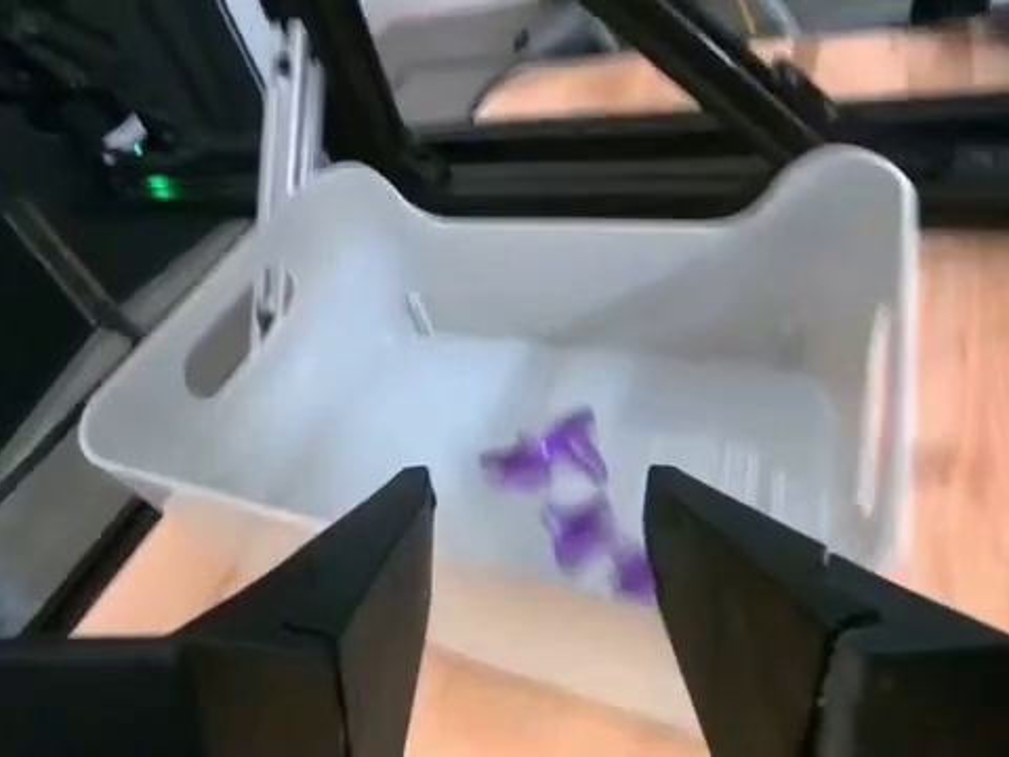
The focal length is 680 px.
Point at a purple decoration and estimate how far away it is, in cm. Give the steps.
Location: (581, 524)
Edges: (550, 540), (613, 522)
Apparent size = √((613 − 550)² + (540 − 522)²) = 66 px
Actual size ≈ 2.0 cm
Distance from the camera = focal length × actual size ÷ apparent size = 680 × 2.0 ÷ 66 = 20.6 cm
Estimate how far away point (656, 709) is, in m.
0.16
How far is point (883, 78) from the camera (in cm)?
34.5
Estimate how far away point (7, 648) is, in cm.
3.5
